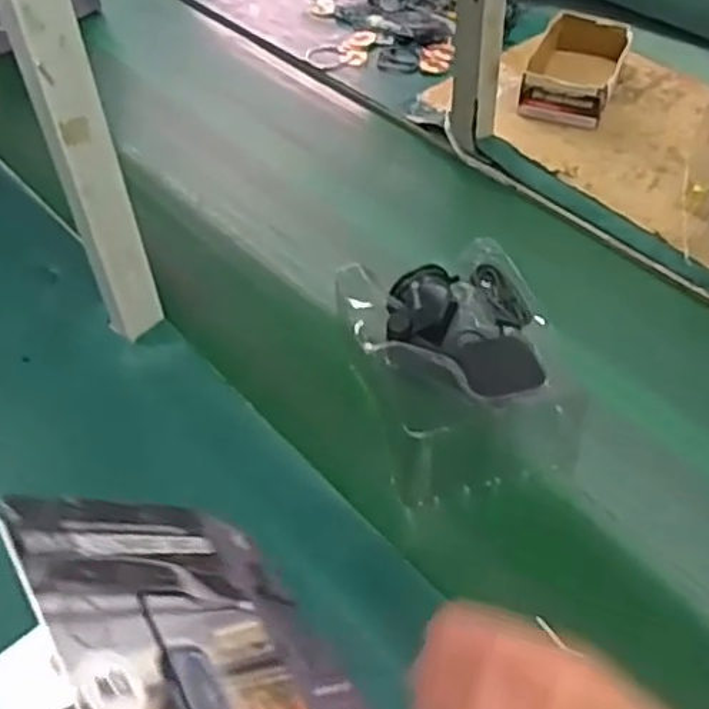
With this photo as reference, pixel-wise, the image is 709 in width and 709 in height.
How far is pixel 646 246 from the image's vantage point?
2.658 ft

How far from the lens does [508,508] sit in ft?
2.103

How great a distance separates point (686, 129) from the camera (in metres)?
0.954

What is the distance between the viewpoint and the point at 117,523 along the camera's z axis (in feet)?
1.323

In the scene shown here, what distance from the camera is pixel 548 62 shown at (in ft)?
3.420

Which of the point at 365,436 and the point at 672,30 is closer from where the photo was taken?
the point at 365,436

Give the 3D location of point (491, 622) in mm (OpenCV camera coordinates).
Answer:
(72, 139, 424)

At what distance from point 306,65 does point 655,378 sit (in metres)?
0.636

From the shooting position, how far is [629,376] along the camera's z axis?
0.787m

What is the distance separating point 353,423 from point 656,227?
1.314ft

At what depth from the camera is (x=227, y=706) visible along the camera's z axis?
375 mm

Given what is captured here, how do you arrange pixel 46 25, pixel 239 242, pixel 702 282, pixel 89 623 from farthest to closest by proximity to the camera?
pixel 239 242 > pixel 702 282 > pixel 46 25 > pixel 89 623

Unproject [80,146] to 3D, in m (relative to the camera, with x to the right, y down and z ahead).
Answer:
(-0.205, -0.157, 0.607)

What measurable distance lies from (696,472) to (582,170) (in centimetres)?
35.7

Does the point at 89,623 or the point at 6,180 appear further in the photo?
the point at 6,180

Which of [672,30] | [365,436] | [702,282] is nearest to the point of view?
[365,436]

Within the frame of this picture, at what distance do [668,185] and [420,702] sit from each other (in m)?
0.648

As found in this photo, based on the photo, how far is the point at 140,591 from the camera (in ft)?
1.262

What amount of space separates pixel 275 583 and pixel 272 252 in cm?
45.1

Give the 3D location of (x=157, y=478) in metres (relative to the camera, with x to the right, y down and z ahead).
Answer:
(-0.165, 0.104, 0.694)

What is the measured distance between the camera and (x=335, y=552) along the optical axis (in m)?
0.605

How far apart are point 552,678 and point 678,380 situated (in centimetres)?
46.8

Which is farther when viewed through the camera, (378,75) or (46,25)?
(378,75)
